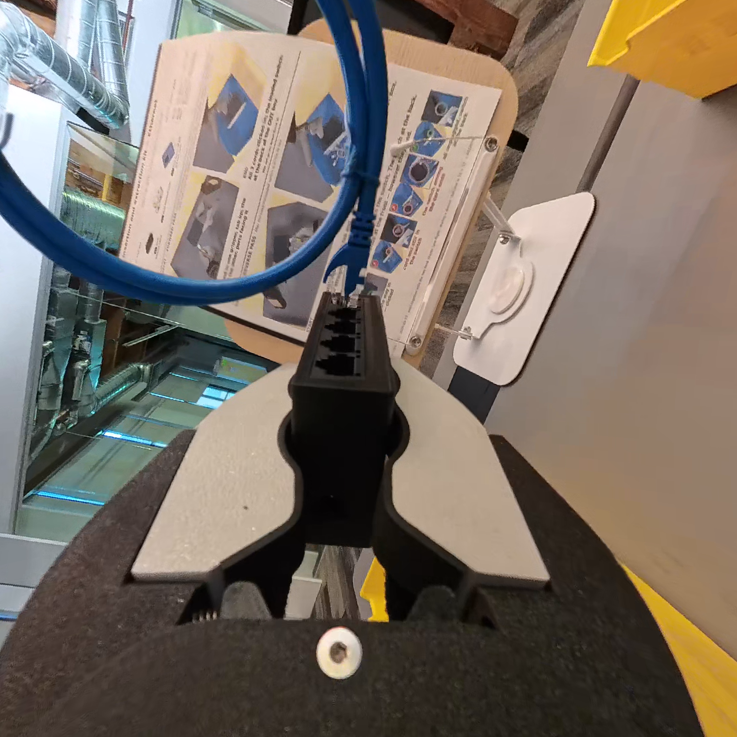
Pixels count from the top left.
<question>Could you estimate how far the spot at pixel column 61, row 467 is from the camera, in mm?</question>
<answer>3934 mm.</answer>
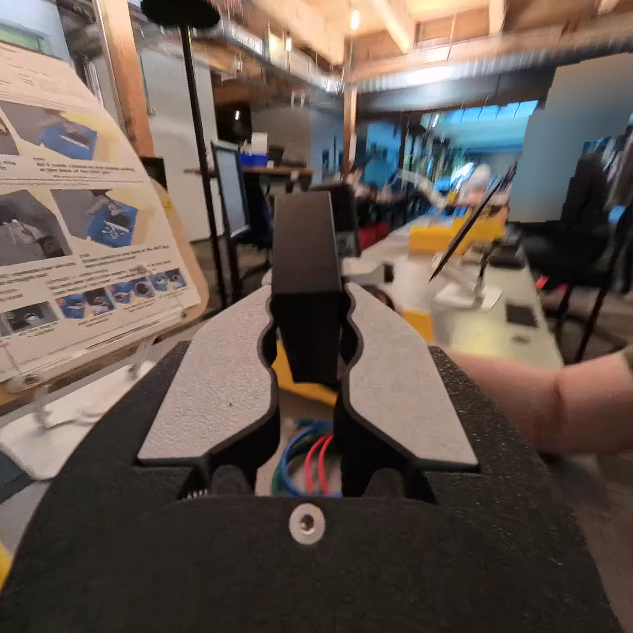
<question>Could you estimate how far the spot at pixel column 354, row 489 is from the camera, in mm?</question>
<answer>315 mm.</answer>
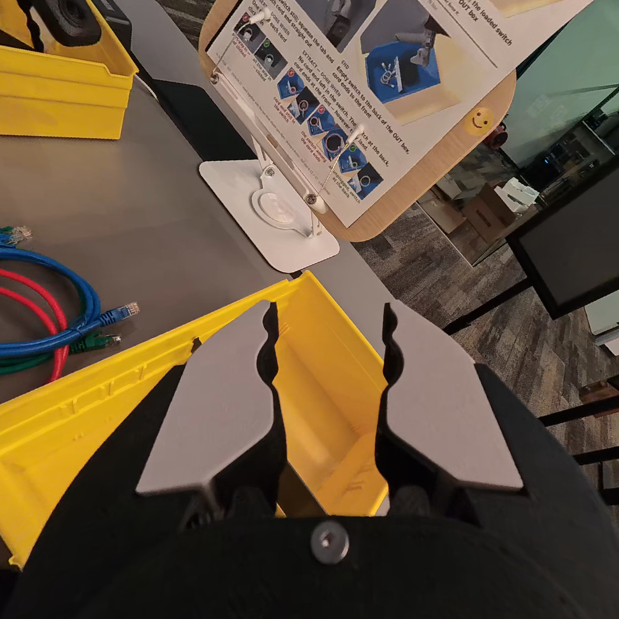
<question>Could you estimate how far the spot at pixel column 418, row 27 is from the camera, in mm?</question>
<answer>312 mm.</answer>
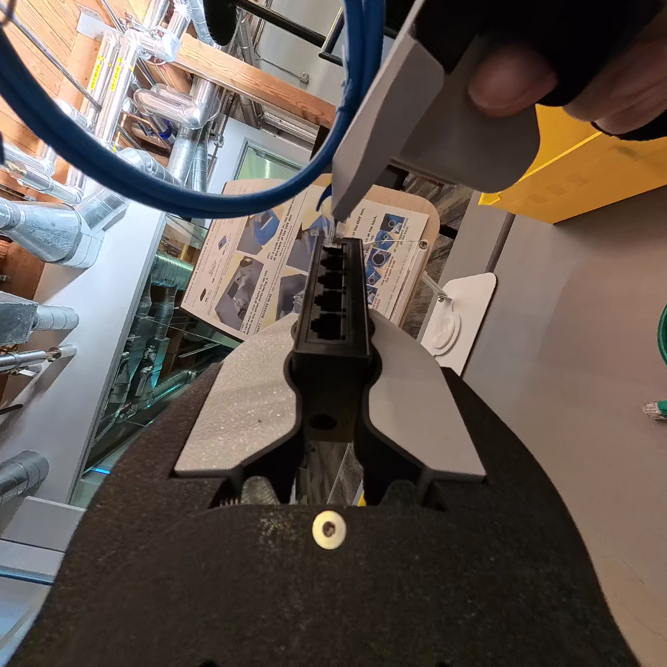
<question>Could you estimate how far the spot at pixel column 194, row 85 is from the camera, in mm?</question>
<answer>2793 mm.</answer>
